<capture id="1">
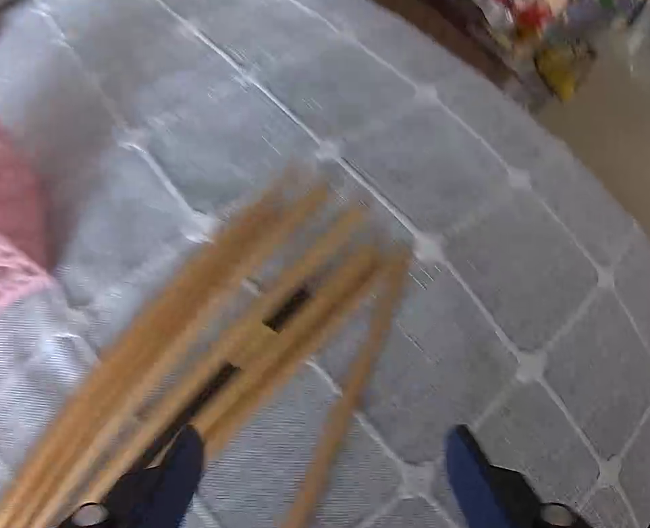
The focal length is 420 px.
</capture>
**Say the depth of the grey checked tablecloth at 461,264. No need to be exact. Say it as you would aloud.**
eighteen centimetres

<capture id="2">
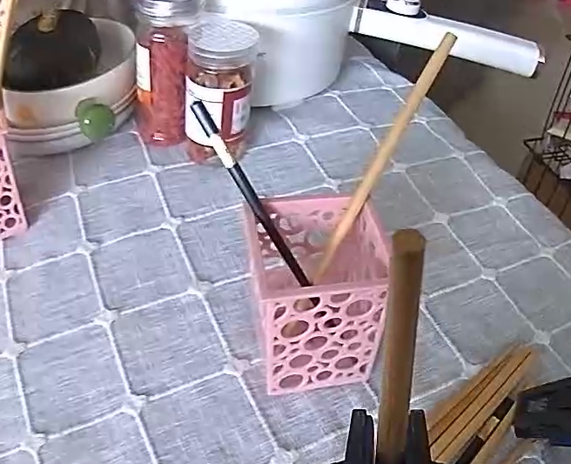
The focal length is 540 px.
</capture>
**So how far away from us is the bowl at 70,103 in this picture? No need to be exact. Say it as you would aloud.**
forty-three centimetres

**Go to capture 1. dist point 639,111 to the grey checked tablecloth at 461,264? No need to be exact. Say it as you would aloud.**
one hundred eight centimetres

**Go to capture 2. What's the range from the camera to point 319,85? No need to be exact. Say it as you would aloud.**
fifty-six centimetres

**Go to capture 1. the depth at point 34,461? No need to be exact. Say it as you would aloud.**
thirteen centimetres

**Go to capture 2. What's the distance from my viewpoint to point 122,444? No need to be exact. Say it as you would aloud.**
twenty-nine centimetres

